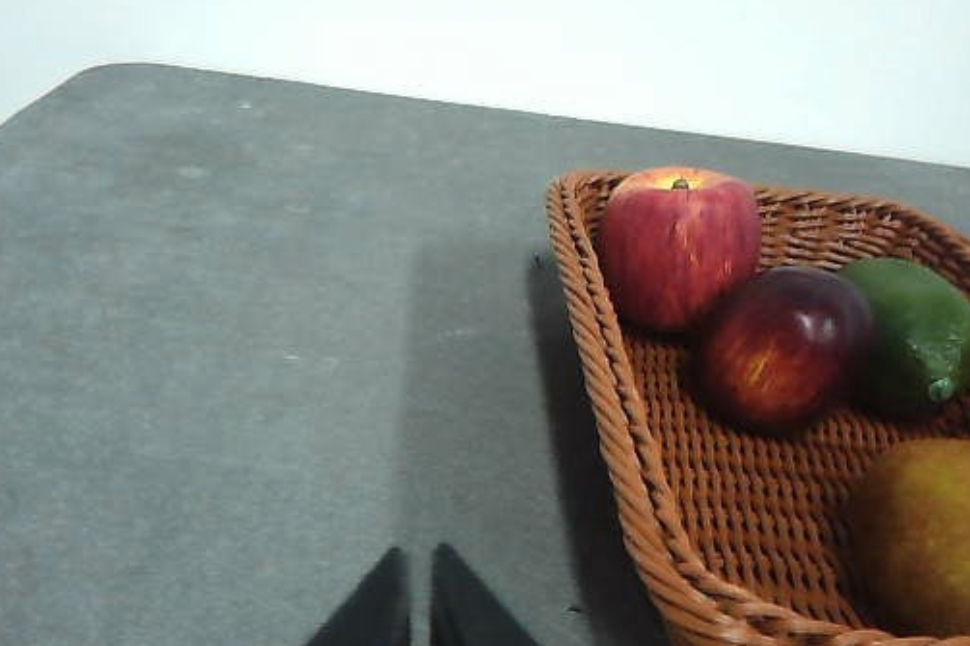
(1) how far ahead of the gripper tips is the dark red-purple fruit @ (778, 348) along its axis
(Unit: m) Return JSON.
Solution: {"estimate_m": 0.195}
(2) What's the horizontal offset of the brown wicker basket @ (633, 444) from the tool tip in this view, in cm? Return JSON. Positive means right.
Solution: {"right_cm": 5.9}
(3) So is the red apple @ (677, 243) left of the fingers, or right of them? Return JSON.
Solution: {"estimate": "right"}
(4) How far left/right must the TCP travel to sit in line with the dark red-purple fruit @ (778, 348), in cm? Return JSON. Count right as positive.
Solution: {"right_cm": 12.8}
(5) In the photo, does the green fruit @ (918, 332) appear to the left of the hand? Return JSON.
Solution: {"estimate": false}
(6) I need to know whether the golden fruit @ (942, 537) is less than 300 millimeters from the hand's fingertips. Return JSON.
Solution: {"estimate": true}
